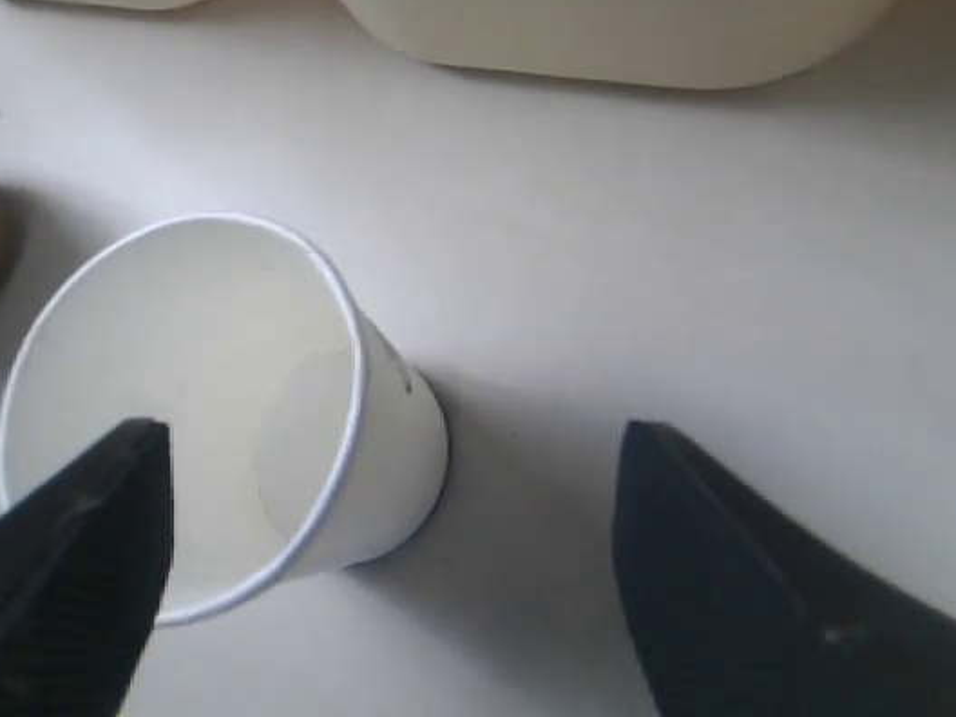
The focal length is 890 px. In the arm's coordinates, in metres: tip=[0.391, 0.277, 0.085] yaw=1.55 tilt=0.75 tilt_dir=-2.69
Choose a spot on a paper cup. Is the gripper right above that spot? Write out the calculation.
Paper cup: pixel (214, 326)
Going straight down, the gripper lands at: (559, 500)
Offset right in the picture ≈ -0.071 m
Offset up in the picture ≈ 0.038 m
Picture right, in the arm's axes = (cos(yaw), sin(yaw)) = (cos(1.55), sin(1.55)) = (0.021, 1.000)
Picture up, in the arm's axes = (-sin(yaw), cos(yaw)) = (-1.000, 0.021)
Move = offset right × picture right + offset up × picture up = -0.071 × (0.021, 1.000) + 0.038 × (-1.000, 0.021) = (-0.039, -0.070) m
Target = tip + move = (0.391, 0.277) + (-0.039, -0.070) = (0.352, 0.207) m
Distance to move = √((-0.039)² + (-0.070)²) = 0.080 m
Lined up (within 0.02 m)? 0.080 ≥ 0.02, so no
